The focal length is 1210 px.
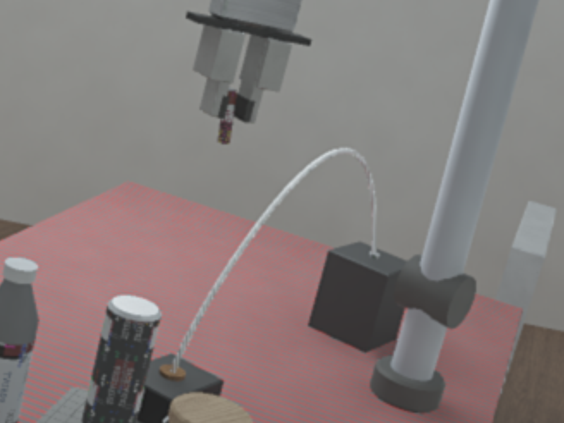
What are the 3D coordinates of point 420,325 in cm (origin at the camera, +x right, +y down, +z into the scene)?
(15.9, 13.2, 142.2)

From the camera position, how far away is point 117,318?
1.140 m

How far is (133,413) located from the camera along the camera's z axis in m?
1.176

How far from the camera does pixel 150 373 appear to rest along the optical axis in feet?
4.092

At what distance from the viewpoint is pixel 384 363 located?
1.461 metres

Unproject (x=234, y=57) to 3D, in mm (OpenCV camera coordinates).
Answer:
(-36, -119, 934)

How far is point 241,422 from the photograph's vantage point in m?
0.963

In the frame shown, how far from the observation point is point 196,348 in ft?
4.759

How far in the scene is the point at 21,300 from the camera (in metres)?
1.086

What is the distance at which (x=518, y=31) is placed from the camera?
1.313 metres

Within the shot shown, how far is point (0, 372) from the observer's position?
109.3 cm

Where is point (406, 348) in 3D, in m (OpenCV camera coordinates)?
(0.145, 0.159, 1.435)
